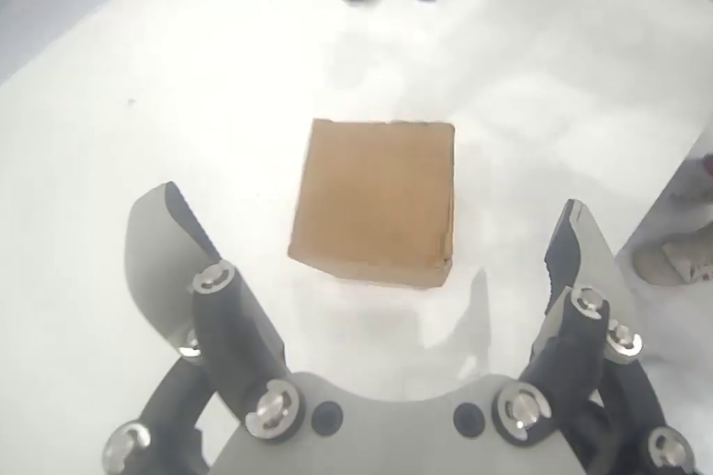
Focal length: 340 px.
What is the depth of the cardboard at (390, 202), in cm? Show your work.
Actual size ≈ 8.1 cm
Edge pixels: (298, 198), (453, 206)
Size in pixels = √((453 - 298)² + (206 - 198)²) = 155 px
Distance from the camera = focal length · actual size / size in pixels = 340 · 8.1 / 155 = 17.8 cm
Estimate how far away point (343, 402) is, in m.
0.060
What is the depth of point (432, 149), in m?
0.179
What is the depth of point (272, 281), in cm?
24.3
